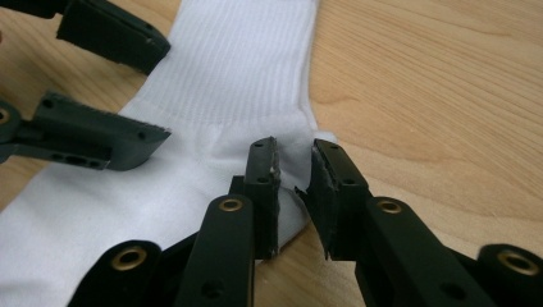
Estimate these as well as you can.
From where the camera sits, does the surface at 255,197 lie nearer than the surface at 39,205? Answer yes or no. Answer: yes
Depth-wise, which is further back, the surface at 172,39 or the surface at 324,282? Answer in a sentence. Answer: The more distant is the surface at 172,39.
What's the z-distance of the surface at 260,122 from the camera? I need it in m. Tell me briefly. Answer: Close to 0.100 m.
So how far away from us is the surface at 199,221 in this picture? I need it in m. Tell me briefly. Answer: Approximately 0.092 m.
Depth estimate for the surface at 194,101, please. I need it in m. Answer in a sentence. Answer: The camera is 0.111 m from the surface at 194,101.
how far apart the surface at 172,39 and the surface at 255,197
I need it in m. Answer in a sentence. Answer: It comes to 0.108 m.
